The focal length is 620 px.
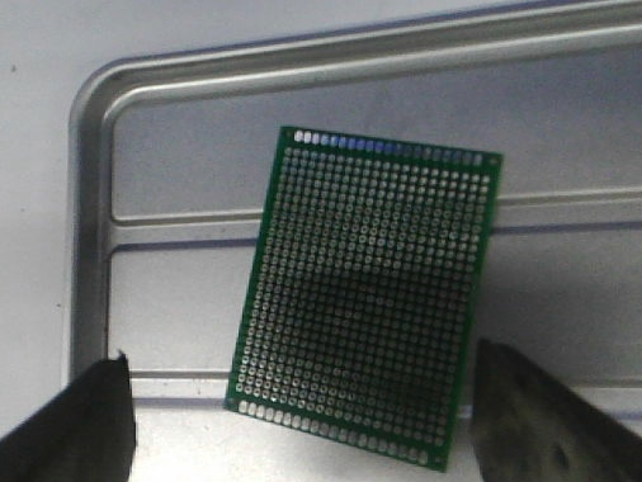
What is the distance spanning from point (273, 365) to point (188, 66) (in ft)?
0.30

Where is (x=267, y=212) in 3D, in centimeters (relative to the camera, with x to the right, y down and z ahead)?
(-1.5, -0.8, 17.6)

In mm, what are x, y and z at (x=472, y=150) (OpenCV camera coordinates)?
(40, -24, 166)

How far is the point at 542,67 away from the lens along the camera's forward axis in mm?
165

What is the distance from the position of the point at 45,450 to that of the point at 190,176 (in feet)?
0.37

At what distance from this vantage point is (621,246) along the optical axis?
0.16 meters

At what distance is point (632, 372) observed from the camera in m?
0.15

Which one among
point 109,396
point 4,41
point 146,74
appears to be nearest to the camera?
point 109,396

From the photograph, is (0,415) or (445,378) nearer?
(445,378)

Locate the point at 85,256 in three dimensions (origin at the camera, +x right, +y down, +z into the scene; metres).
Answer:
(-0.070, 0.005, 0.184)

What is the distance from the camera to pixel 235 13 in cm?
18.9

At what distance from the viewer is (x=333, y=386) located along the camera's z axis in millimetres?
167

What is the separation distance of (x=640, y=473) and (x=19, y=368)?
0.578 feet

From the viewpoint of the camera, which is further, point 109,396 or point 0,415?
point 0,415

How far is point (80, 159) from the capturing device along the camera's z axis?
0.613 feet

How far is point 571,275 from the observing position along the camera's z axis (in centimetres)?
15.9

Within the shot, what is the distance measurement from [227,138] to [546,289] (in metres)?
0.10

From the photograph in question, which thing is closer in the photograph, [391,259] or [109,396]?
[109,396]

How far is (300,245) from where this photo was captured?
173 millimetres

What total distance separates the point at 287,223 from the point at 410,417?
6.1 cm

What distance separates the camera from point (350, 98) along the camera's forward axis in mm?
176

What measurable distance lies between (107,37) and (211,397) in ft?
0.39

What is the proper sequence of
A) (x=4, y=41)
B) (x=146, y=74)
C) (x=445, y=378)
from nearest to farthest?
1. (x=445, y=378)
2. (x=146, y=74)
3. (x=4, y=41)
